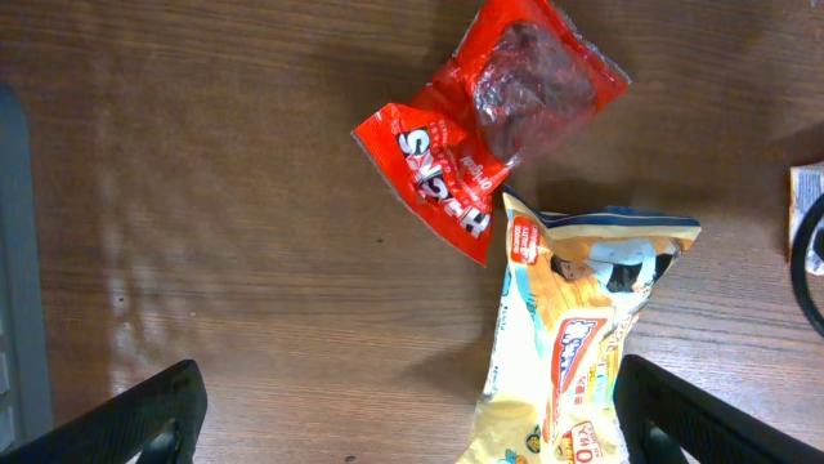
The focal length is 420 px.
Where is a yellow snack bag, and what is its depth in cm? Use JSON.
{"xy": [590, 259], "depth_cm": 24.6}
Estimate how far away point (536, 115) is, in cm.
24.6
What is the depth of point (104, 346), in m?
0.305
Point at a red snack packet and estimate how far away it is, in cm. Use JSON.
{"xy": [524, 83], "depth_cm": 24.3}
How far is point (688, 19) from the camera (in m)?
0.274
